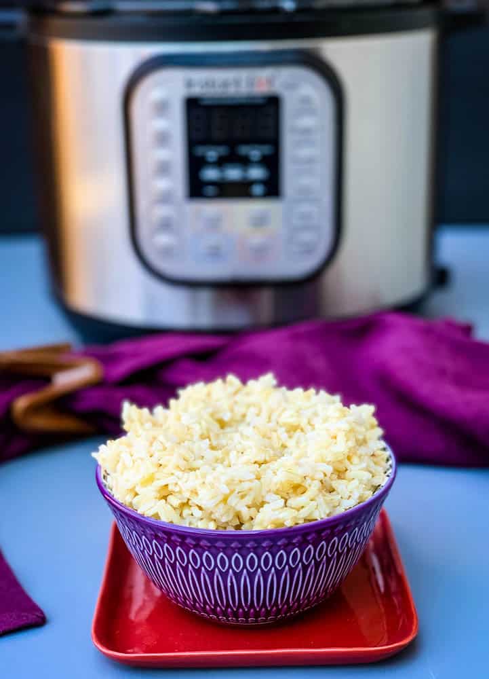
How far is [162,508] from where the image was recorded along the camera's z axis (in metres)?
0.44

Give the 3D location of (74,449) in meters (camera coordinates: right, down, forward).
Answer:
(-0.13, 0.09, 0.72)

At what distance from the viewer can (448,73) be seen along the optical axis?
47.6 inches

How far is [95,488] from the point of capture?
65cm

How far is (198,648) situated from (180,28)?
1.64 ft

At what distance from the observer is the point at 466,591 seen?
517mm

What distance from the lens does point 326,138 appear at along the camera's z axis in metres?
0.79

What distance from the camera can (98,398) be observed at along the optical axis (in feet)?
2.33

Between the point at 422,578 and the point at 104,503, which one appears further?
the point at 104,503

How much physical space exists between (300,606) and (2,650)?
0.51ft

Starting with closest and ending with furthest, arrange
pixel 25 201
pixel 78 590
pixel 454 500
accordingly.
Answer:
pixel 78 590 < pixel 454 500 < pixel 25 201

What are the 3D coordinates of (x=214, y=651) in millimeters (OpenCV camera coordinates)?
(-15, 151, 448)

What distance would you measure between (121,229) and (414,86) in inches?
11.3

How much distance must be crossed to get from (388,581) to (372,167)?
0.41 m

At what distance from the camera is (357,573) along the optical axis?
0.53 m

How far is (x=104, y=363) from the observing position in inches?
29.9

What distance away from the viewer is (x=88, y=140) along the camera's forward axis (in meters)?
0.81

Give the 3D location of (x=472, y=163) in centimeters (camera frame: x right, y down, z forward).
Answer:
(31, -24, 126)

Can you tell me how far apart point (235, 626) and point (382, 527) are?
14 centimetres

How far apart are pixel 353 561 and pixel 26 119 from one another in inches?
36.5

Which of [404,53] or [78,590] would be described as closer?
[78,590]

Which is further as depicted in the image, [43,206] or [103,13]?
[43,206]

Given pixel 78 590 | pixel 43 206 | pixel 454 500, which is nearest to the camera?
pixel 78 590
